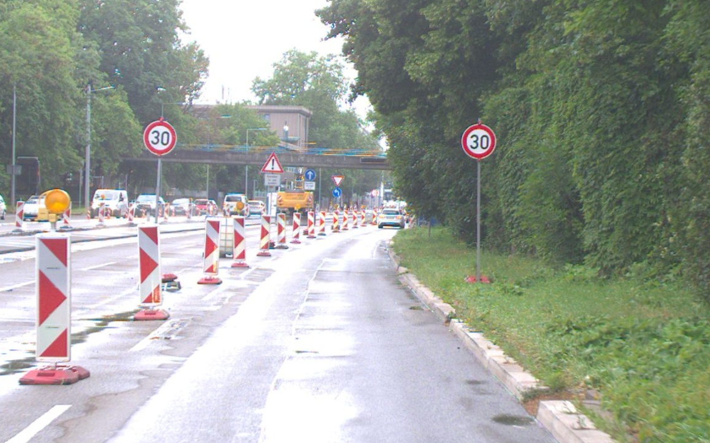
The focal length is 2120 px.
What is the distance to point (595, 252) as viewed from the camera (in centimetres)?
4063

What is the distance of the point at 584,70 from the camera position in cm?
4269

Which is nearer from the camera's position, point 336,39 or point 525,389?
point 525,389

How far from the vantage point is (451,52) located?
55.3 m

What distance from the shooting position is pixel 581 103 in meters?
42.7

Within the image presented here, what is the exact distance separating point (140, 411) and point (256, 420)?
0.89 metres

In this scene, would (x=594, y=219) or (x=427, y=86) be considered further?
(x=427, y=86)

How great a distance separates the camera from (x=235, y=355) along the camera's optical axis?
2106 cm

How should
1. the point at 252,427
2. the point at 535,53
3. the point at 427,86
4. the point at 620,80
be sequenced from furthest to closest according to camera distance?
the point at 427,86 > the point at 535,53 > the point at 620,80 > the point at 252,427

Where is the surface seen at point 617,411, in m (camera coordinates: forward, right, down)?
(14.92, 1.85, 1.33)

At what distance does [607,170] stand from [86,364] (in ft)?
69.1

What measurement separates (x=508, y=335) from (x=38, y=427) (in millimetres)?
8984

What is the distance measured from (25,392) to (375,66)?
45.0m

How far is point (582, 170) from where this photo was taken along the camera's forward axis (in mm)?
40938

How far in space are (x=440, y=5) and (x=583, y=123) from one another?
15851 mm

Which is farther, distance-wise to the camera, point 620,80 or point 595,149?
point 595,149

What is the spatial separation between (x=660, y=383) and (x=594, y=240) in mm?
25905

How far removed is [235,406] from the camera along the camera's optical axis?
635 inches

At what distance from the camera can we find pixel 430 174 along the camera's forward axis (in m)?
73.1

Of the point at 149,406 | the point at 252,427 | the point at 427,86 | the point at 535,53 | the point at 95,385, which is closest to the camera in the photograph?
the point at 252,427

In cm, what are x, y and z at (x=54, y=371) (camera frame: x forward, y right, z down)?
(1778, -252, 125)

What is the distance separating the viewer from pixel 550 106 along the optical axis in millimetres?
49740

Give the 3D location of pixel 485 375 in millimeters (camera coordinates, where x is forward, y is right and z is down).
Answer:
(19185, 1182, 1388)
